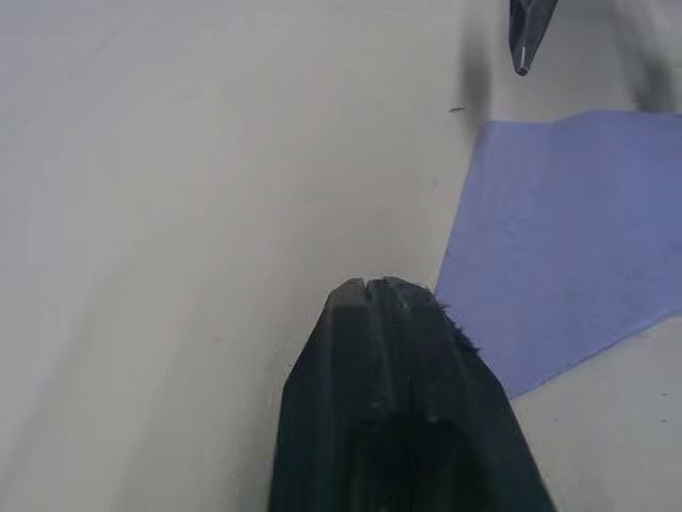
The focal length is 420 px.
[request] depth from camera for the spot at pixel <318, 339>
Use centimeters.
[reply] 7.2
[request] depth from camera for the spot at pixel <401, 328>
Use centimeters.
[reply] 6.8
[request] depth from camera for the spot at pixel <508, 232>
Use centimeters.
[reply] 13.0
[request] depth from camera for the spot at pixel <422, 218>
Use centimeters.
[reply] 14.2
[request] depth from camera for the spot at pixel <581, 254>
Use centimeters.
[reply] 12.1
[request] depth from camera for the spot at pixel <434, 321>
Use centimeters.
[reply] 7.0
